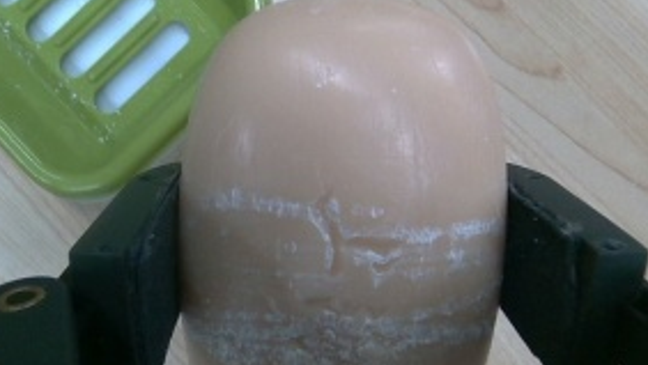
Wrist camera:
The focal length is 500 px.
Question: which of the surface at (610, 17) and the surface at (143, 184) does the camera see from farther away
Answer in a sentence.
Answer: The surface at (610, 17) is further.

Question: Is the surface at (561, 219) at less than 11 cm from the camera?
Answer: Yep.

Question: Is the surface at (242, 233) less than 3 cm from the camera?
Answer: Nope.

Question: How far is the surface at (564, 223) from me, looking through this camera, in cm? Tell me briefly.
Answer: Estimated at 7.5 cm.

Question: What is the depth value of the surface at (430, 242), in cm? Answer in a sentence.
Answer: It's about 7.2 cm away.

Question: What's the distance to the surface at (341, 320) from the camera position, in cm? Tell me briefly.
Answer: Around 7.1 cm.

Question: how far between the surface at (430, 242) and the surface at (341, 320)
Give it in cm. Tell me briefly.
Answer: Estimated: 1.7 cm.

